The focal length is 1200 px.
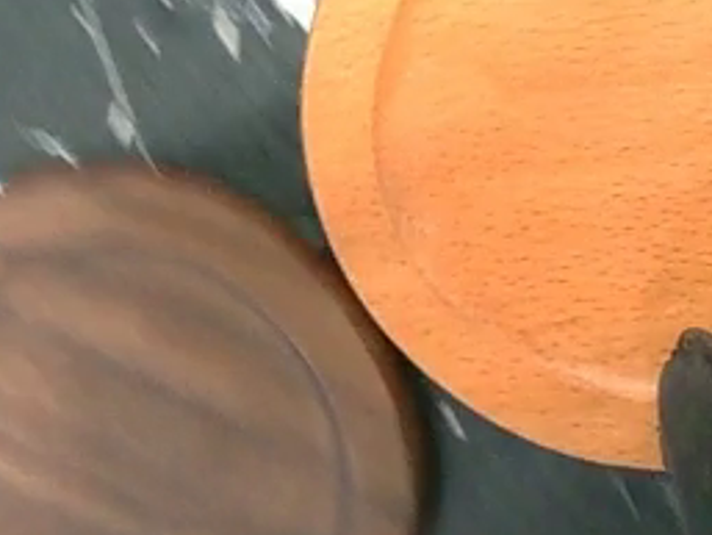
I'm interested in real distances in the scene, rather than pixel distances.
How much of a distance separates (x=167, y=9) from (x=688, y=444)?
0.09 meters

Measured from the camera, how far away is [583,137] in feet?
0.48

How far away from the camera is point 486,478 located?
17.3 cm

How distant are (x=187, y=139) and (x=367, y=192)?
0.03 meters

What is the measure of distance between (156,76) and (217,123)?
1.1cm

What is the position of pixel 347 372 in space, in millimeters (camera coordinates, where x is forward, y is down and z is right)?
(168, 14, -1)

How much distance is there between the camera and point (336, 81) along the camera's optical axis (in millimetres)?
151

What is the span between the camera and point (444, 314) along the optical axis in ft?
0.52

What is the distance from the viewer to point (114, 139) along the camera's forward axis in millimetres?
172

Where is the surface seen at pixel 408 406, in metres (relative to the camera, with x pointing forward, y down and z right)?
(0.170, 0.019, 0.007)

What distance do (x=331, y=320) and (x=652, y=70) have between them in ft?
0.18

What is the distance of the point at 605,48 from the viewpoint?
14.3 cm

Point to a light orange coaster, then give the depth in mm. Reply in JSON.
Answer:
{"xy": [682, 98], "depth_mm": 143}

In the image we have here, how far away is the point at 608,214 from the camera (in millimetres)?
150

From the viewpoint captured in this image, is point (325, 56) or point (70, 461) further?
point (70, 461)

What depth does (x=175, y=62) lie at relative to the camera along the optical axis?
16.6 centimetres
